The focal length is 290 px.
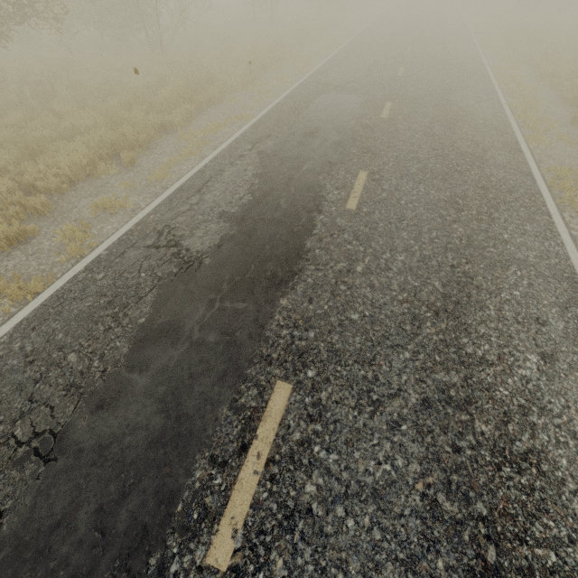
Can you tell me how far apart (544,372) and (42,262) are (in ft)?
23.6

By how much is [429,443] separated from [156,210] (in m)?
5.50

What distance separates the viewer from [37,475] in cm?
255

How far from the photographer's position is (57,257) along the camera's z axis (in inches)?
189

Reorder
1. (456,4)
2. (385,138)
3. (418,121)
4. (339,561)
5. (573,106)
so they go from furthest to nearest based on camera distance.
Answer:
1. (456,4)
2. (573,106)
3. (418,121)
4. (385,138)
5. (339,561)

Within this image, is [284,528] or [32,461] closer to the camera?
[284,528]

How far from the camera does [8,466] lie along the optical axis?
2604 mm

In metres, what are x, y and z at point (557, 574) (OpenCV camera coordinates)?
(2.01, 2.13, 2.16)

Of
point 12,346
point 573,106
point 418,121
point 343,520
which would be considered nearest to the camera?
point 343,520

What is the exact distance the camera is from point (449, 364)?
3.26 metres

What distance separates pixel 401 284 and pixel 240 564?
11.3 feet

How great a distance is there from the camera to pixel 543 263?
4.46m

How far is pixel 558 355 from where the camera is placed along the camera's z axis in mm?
3395

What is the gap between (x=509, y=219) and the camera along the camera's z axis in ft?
17.0

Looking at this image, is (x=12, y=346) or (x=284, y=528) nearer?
(x=284, y=528)

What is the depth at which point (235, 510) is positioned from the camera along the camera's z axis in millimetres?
2357

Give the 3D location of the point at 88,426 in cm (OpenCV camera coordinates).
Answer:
(-195, 134, 281)

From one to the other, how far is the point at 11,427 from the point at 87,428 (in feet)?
2.52

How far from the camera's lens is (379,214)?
16.9 feet

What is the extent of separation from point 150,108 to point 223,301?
8.63 meters

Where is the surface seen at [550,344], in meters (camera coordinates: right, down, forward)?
(3.15, 0.67, 3.49)

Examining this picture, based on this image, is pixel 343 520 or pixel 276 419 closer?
pixel 343 520

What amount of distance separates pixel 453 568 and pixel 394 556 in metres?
0.44
